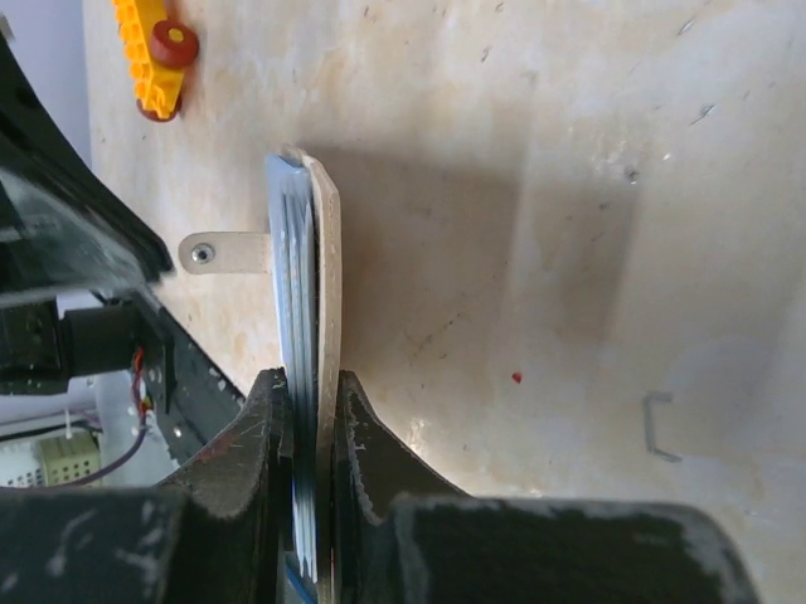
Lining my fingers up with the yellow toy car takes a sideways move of 9 centimetres to the left.
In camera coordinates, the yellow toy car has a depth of 31 centimetres.
